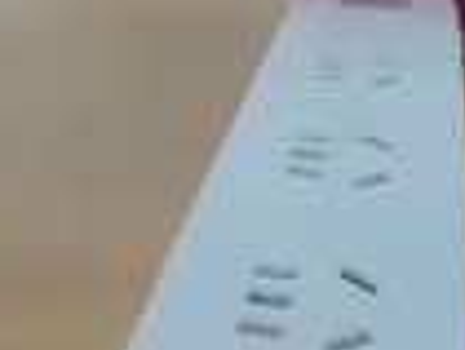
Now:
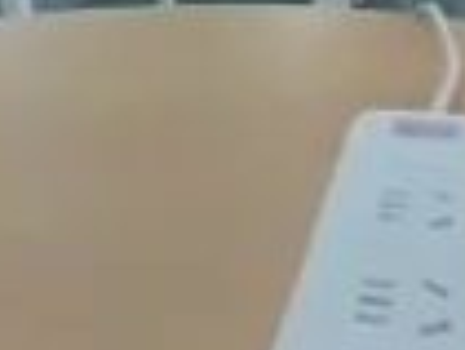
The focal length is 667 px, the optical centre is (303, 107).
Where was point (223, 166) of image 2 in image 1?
[191, 45]
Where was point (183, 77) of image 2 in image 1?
out of view
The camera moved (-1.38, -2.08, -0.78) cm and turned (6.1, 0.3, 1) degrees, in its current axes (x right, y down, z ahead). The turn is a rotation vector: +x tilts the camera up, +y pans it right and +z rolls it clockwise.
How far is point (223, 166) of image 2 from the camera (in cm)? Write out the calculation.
Same point in image 1: (191, 45)
Lens distortion: small
Without the rotation = (191, 45) rotated by (-6.1, -0.3, -1) degrees = (187, 118)
Disparity in y = 118 - 166 = -48 px
Pixels from centre = 118 - 107 = 11 px
Depth = (focal length * move down - pixels from centre * move ahead) / disparity = (667 * (-2.08) - 11 * (-0.78)) / (-48) = (-1387.36 - (-8.58)) / (-48) = -1378.78 / (-48) = 28.7 cm
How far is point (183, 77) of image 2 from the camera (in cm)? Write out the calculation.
Same point in image 1: out of view, so can't triangulate
Estimated depth: about 37.8 cm
